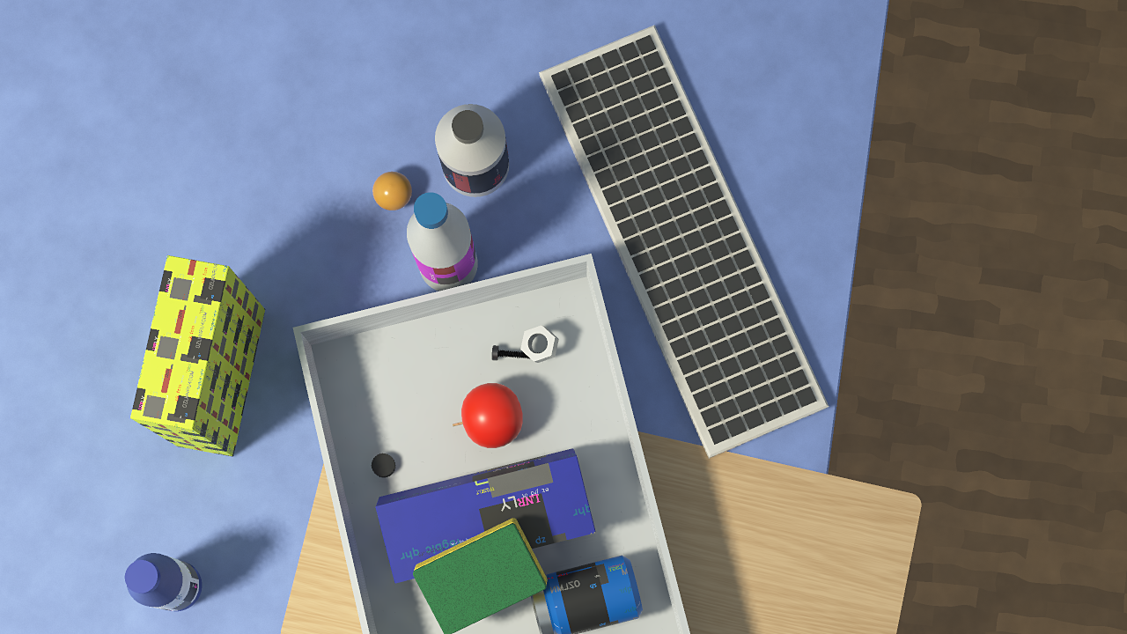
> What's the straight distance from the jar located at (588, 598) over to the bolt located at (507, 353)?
0.9 feet
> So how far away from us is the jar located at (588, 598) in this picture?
6.1 feet
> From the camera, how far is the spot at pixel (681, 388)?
6.4 feet
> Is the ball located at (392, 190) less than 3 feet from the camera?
No
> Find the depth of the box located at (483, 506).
6.1 feet
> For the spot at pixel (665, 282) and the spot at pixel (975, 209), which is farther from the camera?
The spot at pixel (975, 209)
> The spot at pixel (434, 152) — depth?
6.6 feet
